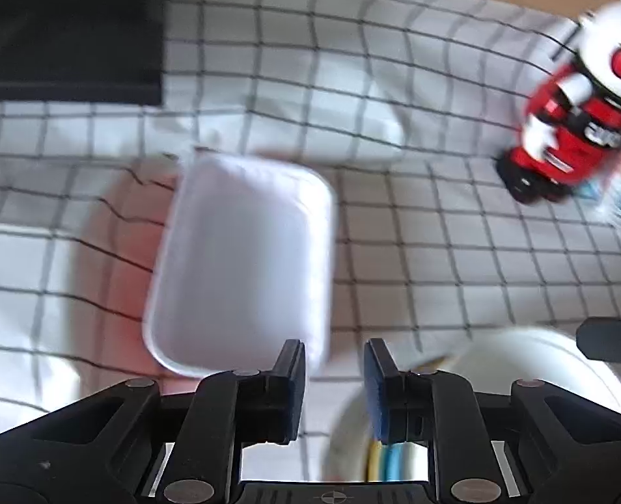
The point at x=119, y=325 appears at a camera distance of 0.310 metres.
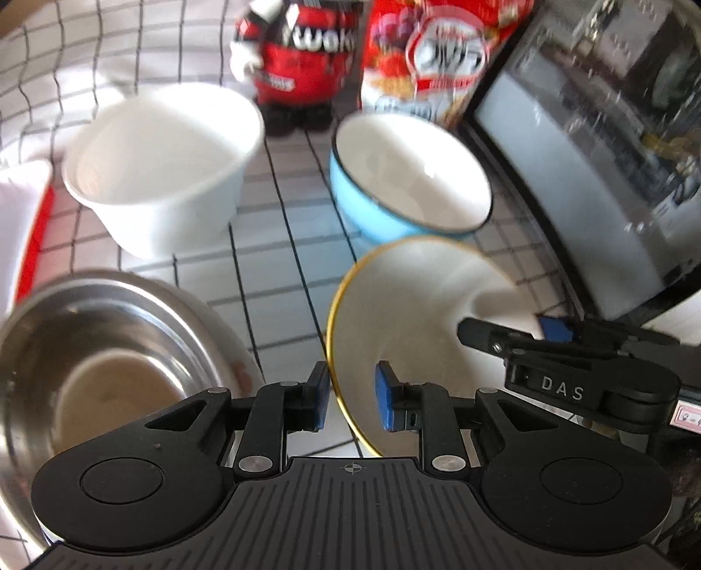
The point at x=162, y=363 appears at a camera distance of 0.181 metres.
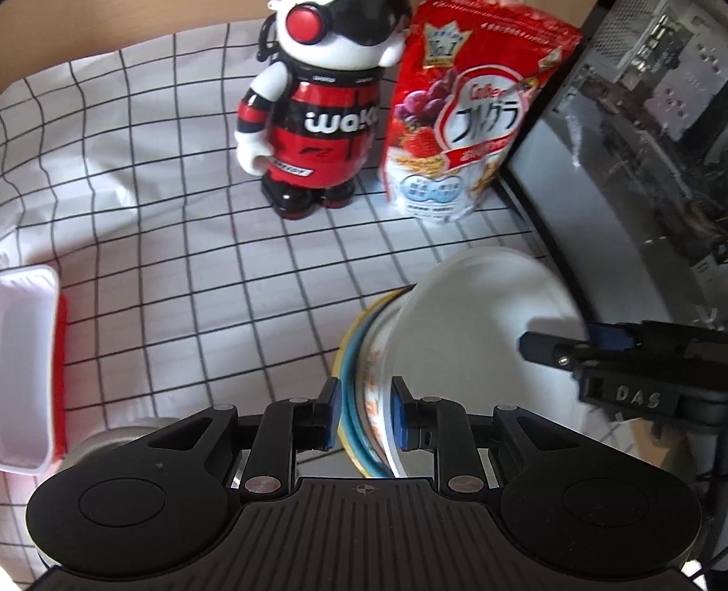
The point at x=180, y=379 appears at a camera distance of 0.236 metres.
